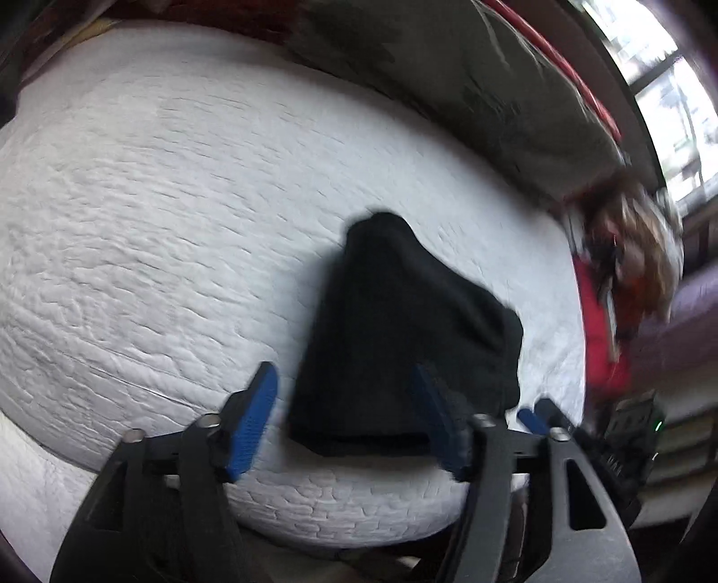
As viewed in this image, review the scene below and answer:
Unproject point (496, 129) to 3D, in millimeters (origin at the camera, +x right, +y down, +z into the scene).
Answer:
(243, -273, 350)

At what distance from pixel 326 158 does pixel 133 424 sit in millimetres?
257

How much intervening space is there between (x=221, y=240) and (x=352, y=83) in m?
0.321

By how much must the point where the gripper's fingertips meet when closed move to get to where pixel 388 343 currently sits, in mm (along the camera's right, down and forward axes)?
(22, -6, 23)

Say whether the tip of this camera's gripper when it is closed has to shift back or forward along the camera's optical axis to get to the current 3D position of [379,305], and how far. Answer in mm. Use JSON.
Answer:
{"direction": "forward", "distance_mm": 27}

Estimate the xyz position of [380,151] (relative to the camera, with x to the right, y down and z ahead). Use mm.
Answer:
(33, -156, 273)

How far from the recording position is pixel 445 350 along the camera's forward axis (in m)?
0.167

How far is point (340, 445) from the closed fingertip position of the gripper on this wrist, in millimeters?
50

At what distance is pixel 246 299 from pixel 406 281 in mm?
99

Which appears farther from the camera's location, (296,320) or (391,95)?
(391,95)

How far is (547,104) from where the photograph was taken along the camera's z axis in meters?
0.266

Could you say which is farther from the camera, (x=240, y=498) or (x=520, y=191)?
(x=520, y=191)

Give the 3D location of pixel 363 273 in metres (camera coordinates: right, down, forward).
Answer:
(0.007, -0.012, 0.161)

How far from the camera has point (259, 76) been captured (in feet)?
0.774

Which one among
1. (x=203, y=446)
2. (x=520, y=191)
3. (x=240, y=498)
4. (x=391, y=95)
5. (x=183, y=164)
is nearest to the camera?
(x=203, y=446)

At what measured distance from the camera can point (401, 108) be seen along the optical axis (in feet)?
1.129

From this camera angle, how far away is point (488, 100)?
12.04 inches

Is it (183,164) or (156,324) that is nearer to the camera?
(156,324)

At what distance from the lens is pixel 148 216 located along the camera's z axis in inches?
5.64

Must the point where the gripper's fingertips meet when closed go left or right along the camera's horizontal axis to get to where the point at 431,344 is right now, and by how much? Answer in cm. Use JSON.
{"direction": "right", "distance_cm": 5.0}

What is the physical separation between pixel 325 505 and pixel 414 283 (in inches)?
6.24

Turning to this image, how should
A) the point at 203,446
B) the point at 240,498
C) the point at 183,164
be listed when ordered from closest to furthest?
1. the point at 203,446
2. the point at 240,498
3. the point at 183,164

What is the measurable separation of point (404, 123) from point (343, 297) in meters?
0.303

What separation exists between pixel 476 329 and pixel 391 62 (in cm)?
38.3

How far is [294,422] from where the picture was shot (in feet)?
0.479

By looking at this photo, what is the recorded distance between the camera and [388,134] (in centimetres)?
29.5

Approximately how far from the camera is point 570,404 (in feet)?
1.118
